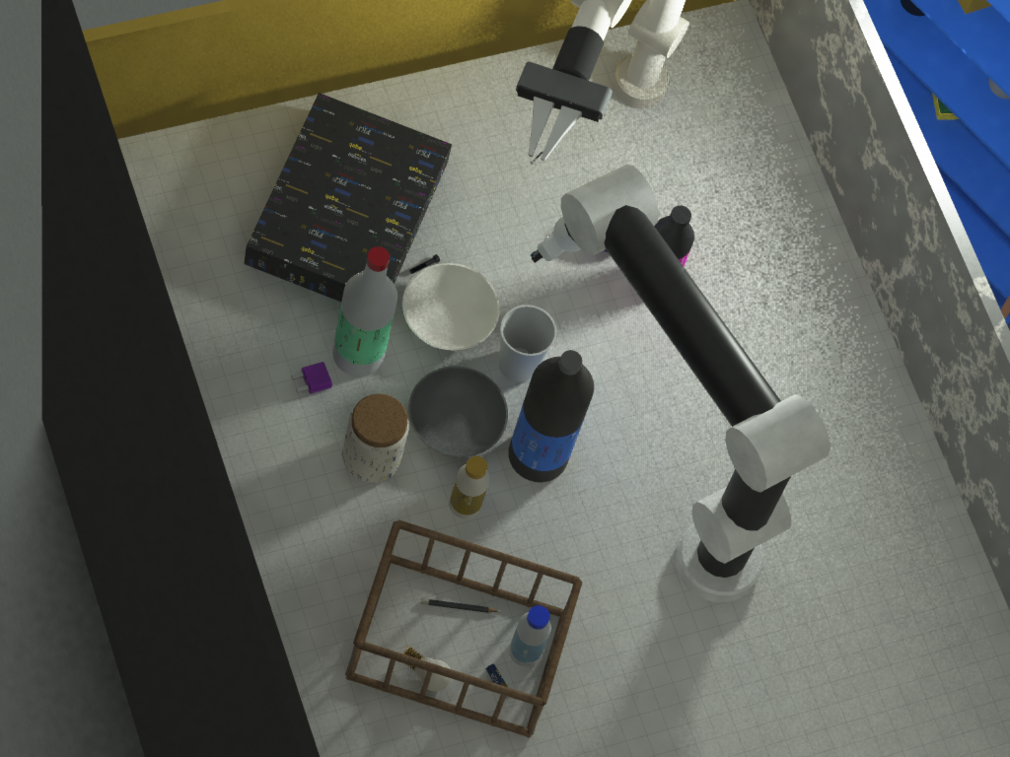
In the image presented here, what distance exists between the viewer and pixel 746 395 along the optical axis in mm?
4035

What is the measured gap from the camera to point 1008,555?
14.374 ft

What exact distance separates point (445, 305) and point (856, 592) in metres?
0.731

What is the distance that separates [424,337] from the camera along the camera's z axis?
4469mm

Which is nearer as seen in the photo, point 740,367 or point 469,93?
point 740,367

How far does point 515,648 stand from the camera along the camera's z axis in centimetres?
425.2

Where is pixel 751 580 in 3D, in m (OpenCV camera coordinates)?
(0.349, 0.286, 4.353)

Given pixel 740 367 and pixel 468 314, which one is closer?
pixel 740 367

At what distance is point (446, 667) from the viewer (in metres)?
4.128

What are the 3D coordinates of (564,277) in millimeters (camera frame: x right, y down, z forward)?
(89, -150, 4565)

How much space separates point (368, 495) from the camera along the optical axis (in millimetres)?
4368

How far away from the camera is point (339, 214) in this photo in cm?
449.6

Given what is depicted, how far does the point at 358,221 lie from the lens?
4.495 meters

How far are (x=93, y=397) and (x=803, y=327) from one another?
42.46 inches

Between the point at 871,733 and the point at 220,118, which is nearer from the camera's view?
the point at 871,733

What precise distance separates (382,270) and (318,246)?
11.26 inches

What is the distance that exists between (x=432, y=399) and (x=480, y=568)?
0.266 meters
